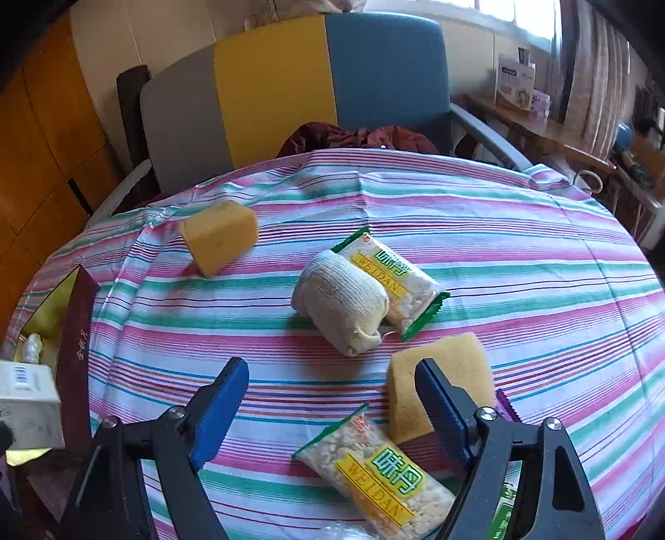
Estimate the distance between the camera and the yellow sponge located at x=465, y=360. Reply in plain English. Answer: It's about 0.141 m away.
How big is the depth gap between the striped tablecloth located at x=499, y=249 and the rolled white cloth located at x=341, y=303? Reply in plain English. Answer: Approximately 0.065 m.
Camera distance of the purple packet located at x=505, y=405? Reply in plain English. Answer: Close to 0.128 m.
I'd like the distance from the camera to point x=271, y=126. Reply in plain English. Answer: 0.687 m, roughly.
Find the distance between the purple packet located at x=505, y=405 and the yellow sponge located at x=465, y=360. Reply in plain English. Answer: Looks like 0.047 m.
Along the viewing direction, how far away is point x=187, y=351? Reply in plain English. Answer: That's 0.202 m.
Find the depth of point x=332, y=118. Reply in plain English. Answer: Maybe 0.669 m.
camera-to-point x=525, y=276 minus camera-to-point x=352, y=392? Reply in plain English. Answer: My estimate is 0.040 m.
